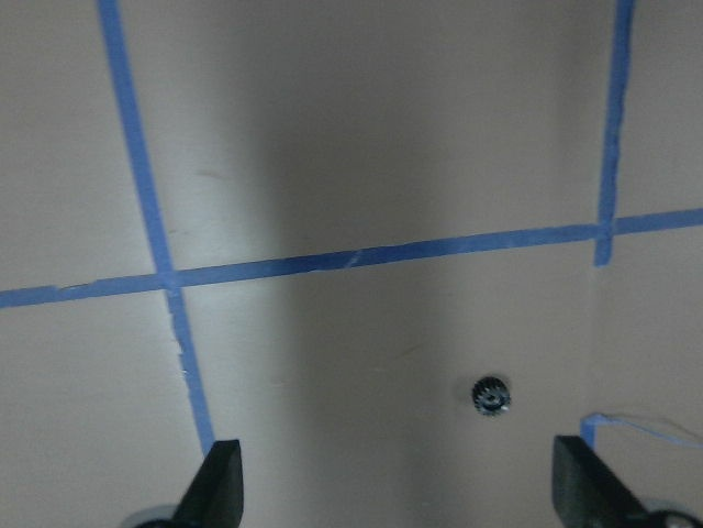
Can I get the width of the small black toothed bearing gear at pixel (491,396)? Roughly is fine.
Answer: around 2 centimetres
